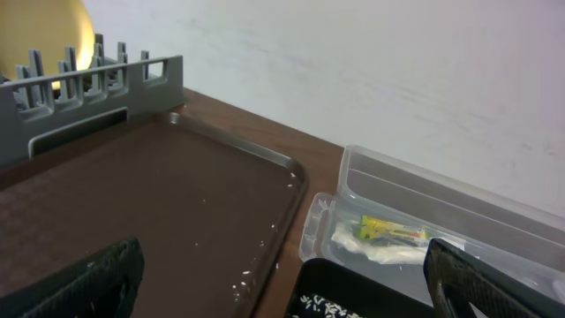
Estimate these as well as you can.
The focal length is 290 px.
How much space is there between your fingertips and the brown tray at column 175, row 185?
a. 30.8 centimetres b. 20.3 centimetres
a. 30.8 centimetres
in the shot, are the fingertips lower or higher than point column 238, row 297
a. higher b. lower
a. higher
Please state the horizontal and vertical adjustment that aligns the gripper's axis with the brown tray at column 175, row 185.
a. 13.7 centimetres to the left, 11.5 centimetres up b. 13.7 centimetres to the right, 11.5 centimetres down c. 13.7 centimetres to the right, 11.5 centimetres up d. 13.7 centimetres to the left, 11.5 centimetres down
d. 13.7 centimetres to the left, 11.5 centimetres down
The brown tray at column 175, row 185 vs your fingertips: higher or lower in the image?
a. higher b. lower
a. higher
